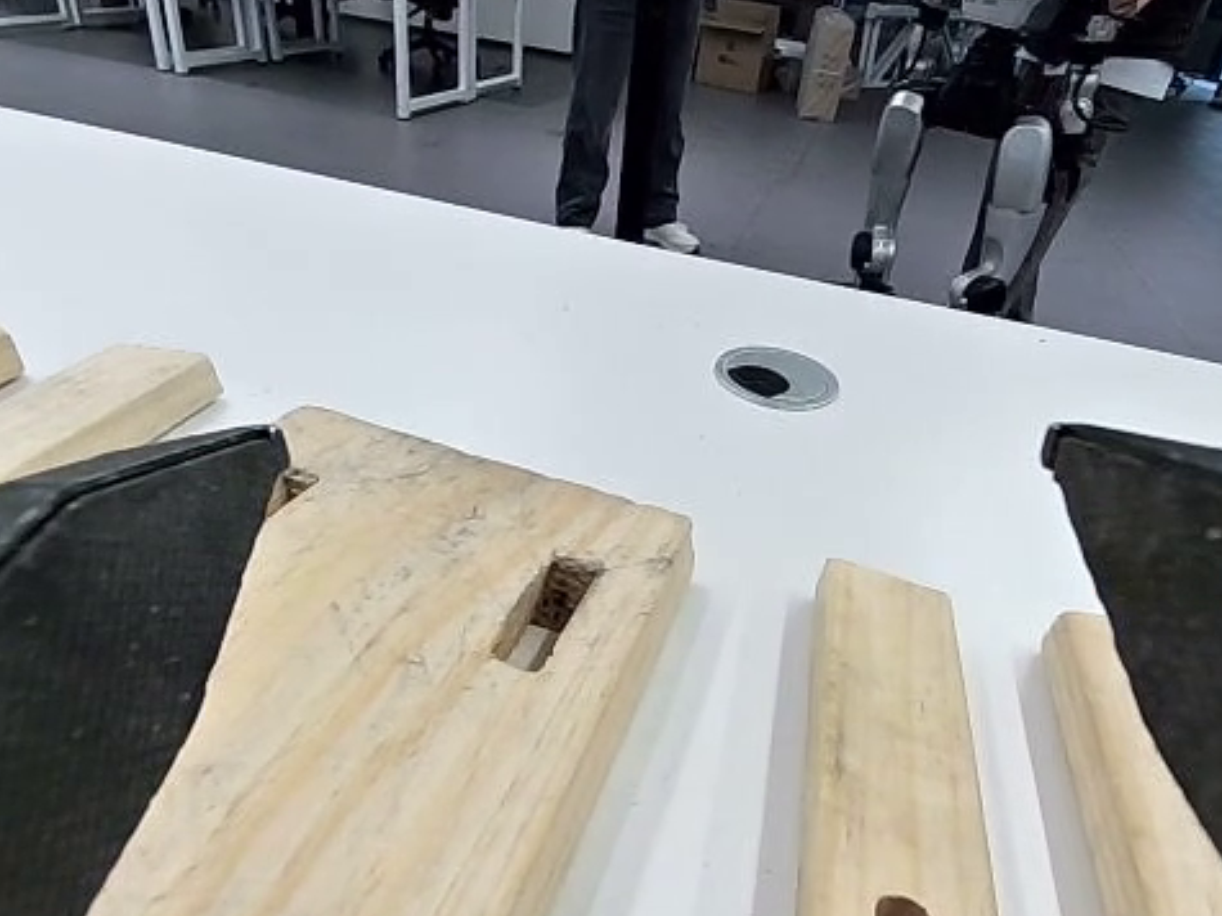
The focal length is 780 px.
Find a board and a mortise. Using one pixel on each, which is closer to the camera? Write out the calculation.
Board: pixel (893, 860), depth: about 15.6 cm
Mortise: pixel (551, 603), depth: about 21.3 cm
Comparison: 15.6 < 21.3
Answer: board
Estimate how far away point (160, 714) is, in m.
0.07
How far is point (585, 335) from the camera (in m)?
0.38
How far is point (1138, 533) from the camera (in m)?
0.08
